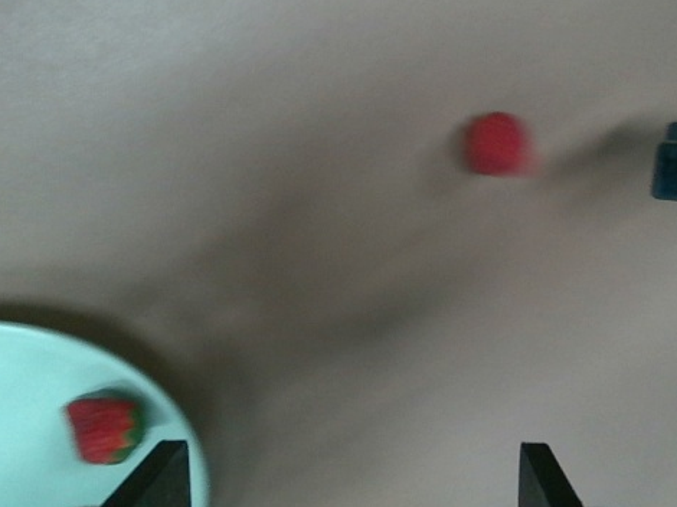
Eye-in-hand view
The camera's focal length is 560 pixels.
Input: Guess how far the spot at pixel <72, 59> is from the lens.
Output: 241 mm
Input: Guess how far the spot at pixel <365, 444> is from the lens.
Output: 335 mm
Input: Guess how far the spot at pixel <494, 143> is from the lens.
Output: 277 mm
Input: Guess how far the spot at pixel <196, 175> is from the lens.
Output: 266 mm
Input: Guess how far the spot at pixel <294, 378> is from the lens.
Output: 311 mm
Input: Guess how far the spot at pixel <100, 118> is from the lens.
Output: 251 mm
